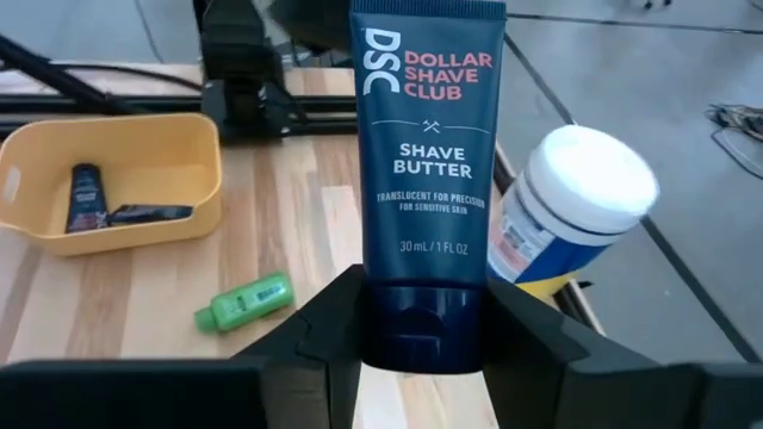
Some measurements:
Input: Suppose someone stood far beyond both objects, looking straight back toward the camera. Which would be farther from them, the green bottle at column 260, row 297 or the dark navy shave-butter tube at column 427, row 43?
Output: the dark navy shave-butter tube
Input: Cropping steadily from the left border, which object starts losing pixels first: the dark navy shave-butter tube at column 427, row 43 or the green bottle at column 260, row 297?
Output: the green bottle
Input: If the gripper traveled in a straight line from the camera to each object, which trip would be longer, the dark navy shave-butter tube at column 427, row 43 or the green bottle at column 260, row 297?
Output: the green bottle
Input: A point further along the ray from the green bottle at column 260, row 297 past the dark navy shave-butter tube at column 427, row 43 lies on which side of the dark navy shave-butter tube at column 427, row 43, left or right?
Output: right
